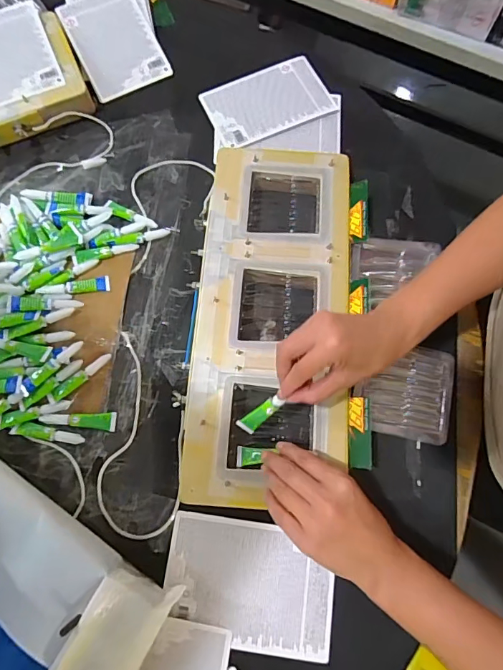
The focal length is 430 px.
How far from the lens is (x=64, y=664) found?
1.093ft

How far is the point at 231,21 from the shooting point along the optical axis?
2.241 ft

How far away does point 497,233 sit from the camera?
1.226 feet

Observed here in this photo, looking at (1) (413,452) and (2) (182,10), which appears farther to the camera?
(2) (182,10)

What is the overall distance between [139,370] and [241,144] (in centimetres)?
33.5

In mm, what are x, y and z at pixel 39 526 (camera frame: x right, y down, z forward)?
(-190, 172, 386)

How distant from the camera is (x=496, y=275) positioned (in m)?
0.379

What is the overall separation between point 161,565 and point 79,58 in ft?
2.214

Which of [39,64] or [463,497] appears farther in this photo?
[39,64]

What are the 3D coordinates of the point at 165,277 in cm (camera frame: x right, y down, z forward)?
(-10.8, -7.2, 53.9)

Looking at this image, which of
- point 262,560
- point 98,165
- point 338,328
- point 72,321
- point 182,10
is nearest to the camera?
point 338,328

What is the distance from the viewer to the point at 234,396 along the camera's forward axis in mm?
460

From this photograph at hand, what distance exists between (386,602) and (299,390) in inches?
7.23

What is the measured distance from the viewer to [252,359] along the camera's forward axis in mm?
469

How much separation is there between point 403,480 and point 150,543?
274 millimetres

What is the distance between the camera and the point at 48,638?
0.343 meters

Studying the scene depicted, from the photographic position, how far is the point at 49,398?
1.580ft

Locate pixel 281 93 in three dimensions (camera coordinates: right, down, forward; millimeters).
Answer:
(43, -339, 604)

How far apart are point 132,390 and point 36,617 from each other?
0.225 m

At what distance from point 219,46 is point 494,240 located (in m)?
0.536

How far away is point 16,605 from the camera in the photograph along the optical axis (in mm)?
351

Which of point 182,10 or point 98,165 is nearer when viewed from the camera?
point 98,165

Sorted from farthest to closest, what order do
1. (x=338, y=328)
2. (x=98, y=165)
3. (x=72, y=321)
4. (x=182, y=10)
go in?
(x=182, y=10) → (x=98, y=165) → (x=72, y=321) → (x=338, y=328)
